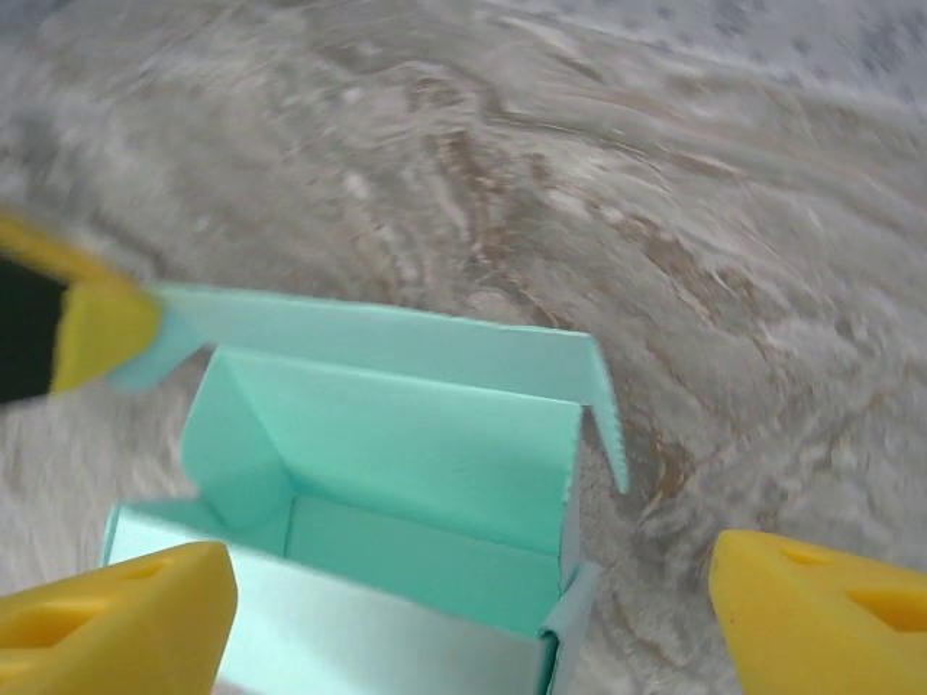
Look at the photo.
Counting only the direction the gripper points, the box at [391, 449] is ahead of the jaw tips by 0.118 meters.
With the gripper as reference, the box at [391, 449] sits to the left.
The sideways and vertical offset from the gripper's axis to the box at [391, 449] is 0.030 meters left and 0.061 meters down.
